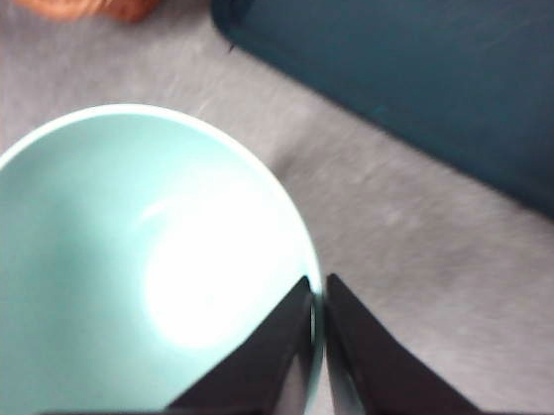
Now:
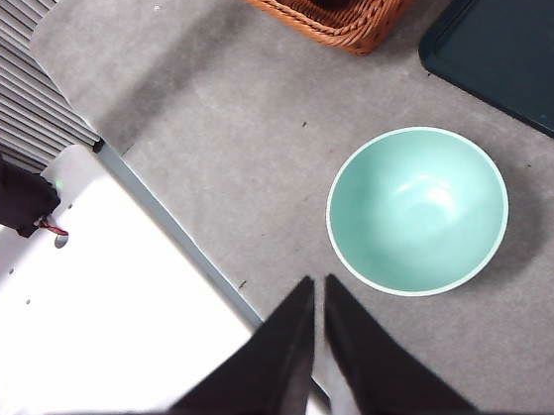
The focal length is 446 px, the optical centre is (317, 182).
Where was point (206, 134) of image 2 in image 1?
out of view
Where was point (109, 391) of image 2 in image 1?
out of view
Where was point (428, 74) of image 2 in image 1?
[230, 49]
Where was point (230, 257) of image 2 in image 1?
out of view
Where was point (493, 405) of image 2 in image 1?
out of view
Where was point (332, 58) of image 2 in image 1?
[90, 27]
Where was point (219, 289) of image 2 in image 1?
out of view
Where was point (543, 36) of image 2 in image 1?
out of view
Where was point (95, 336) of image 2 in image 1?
out of view
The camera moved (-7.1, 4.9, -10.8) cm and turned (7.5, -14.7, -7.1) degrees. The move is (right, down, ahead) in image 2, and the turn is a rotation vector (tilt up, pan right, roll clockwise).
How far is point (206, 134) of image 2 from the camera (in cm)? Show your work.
Same point in image 1: out of view, so can't triangulate
Depth by eye ~ 46.7 cm
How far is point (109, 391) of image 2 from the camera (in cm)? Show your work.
Same point in image 1: out of view, so can't triangulate
Depth by eye ~ 39.4 cm
